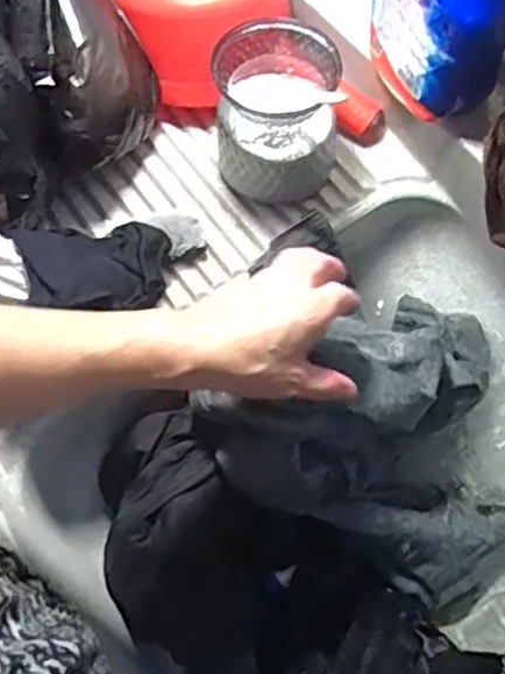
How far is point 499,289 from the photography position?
2.129 ft

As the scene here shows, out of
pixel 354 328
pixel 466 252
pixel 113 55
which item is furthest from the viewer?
pixel 466 252

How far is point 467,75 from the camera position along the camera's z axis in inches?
20.17

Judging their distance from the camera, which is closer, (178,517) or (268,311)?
(268,311)

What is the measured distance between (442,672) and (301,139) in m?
0.434

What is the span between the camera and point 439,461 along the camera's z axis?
63.7 centimetres

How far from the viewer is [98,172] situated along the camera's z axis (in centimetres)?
62.5

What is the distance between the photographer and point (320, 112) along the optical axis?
0.547 metres

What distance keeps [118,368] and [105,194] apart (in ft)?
0.914

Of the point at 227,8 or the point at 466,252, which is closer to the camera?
the point at 227,8

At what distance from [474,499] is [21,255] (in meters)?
0.428

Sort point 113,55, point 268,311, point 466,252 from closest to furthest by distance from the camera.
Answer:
point 268,311 → point 113,55 → point 466,252

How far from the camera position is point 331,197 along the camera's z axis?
619mm

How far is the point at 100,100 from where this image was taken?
532mm

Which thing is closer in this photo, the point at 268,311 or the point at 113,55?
the point at 268,311

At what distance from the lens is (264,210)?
0.625 m

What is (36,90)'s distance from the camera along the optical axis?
0.527m

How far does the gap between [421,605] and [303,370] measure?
0.938 ft

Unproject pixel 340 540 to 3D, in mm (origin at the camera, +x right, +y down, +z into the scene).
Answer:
(72, 160, 567)

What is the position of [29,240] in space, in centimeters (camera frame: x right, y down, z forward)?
(-15.7, -7.1, 50.9)

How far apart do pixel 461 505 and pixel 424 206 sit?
273 millimetres

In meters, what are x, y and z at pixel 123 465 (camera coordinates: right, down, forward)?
(-0.102, 0.101, 0.589)

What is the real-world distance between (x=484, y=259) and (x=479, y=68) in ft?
0.659
